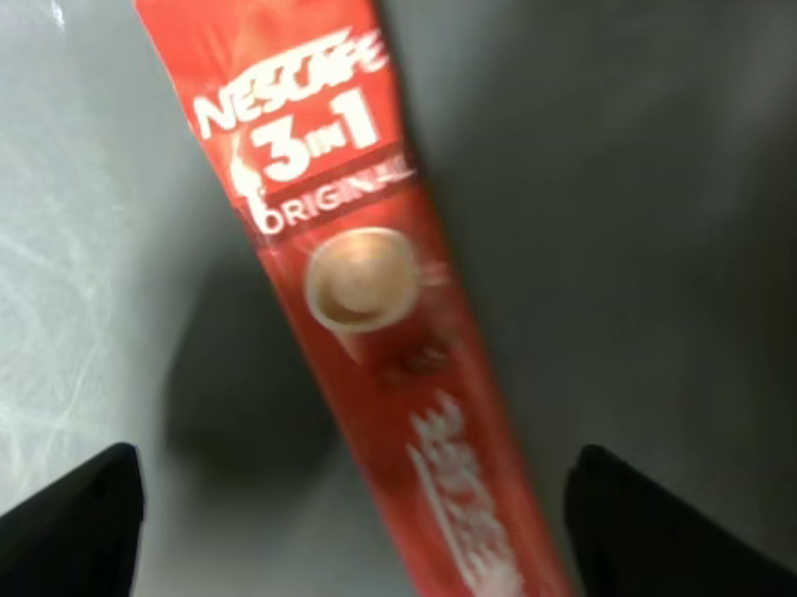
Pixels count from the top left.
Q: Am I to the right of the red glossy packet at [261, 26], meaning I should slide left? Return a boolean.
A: True
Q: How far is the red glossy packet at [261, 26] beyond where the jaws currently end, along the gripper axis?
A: 1.0 in or so.
